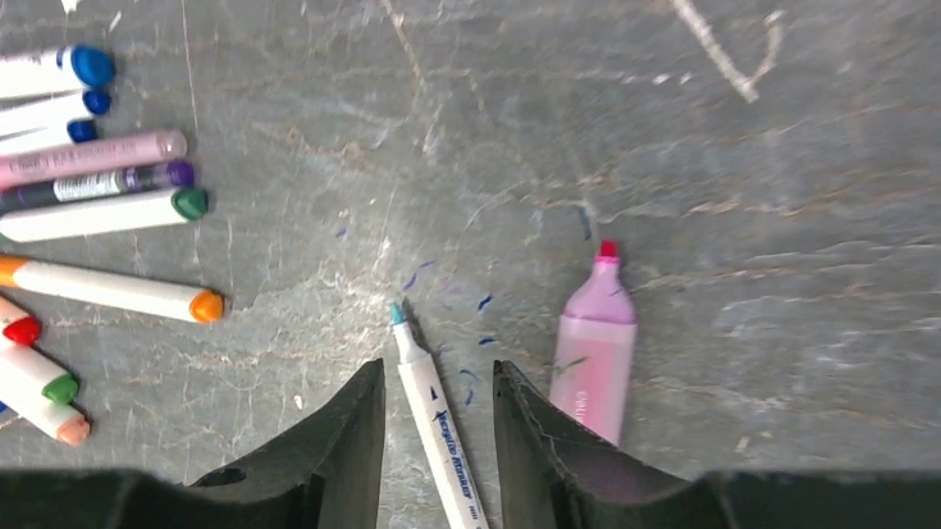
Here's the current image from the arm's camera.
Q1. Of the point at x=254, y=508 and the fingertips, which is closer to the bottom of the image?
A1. the point at x=254, y=508

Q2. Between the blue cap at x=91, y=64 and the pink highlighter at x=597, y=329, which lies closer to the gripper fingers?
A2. pink highlighter

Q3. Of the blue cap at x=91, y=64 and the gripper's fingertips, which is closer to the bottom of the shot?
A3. the gripper's fingertips

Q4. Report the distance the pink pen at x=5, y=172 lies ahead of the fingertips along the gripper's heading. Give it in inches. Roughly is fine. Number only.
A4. 4

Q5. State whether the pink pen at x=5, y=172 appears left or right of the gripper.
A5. left

